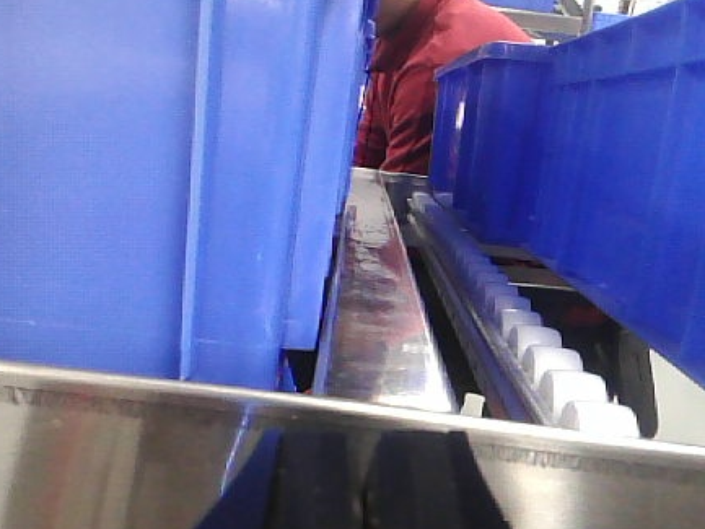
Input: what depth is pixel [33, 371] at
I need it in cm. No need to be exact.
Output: 18
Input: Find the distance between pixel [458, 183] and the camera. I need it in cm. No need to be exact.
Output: 92
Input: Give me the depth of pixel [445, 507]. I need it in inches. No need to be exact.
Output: 4
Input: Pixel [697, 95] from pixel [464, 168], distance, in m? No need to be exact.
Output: 0.54
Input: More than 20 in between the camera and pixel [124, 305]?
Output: no
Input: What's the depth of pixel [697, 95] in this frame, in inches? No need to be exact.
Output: 13
